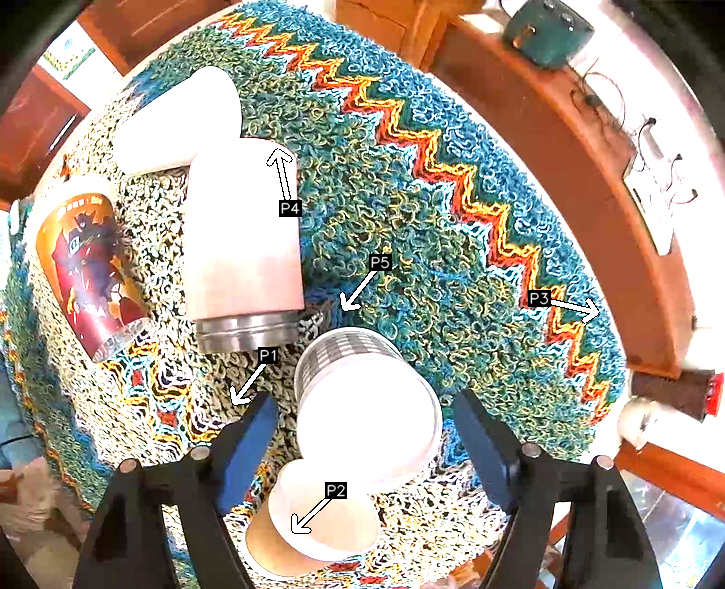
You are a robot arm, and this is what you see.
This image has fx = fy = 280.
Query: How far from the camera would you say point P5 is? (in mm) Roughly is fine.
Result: around 165 mm
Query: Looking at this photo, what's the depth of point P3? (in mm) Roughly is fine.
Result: around 185 mm
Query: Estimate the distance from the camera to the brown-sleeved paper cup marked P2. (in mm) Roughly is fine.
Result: around 107 mm
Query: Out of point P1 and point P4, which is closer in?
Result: point P4
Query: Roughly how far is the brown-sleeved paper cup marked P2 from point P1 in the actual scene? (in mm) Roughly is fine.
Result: around 89 mm
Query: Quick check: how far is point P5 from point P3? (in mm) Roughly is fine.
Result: around 217 mm
